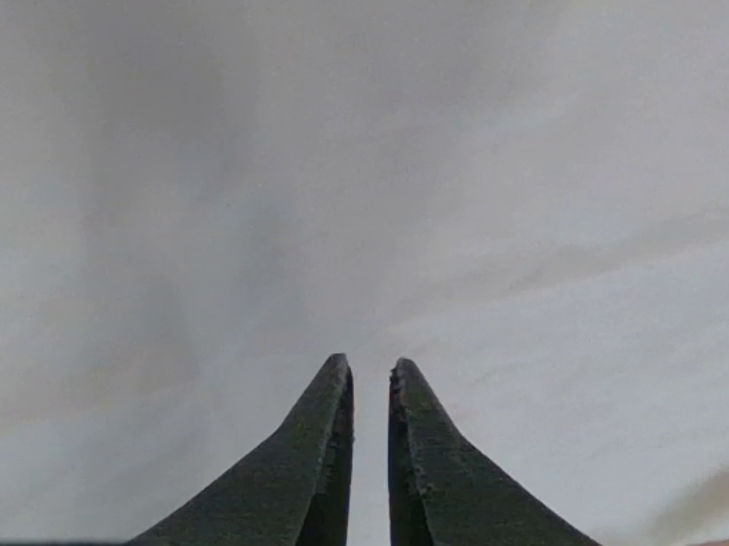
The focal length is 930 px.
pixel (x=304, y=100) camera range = 18 centimeters
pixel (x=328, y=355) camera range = 23 centimeters
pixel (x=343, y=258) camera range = 21 centimeters
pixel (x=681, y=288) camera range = 25 centimeters
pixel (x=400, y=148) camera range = 20 centimeters
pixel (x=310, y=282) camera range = 22 centimeters
